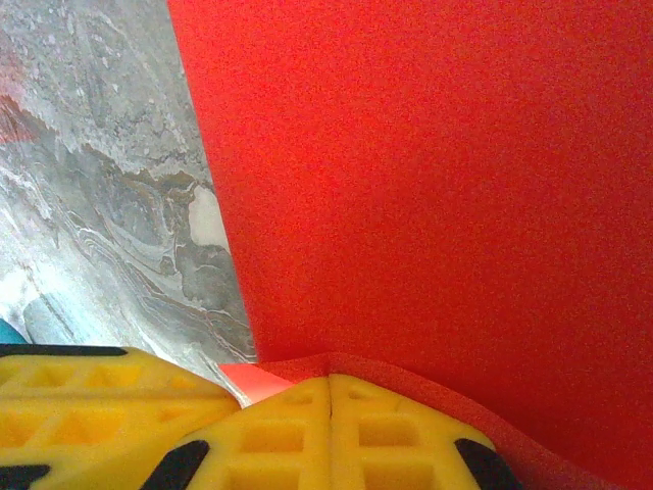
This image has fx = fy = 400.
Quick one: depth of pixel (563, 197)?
Roughly 5.0 cm.
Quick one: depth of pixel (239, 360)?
Roughly 11.8 cm.
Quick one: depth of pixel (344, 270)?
Roughly 7.9 cm.
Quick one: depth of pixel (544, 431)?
Roughly 6.3 cm.
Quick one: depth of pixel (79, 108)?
Roughly 12.7 cm.
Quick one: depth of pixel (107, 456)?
Roughly 6.6 cm.
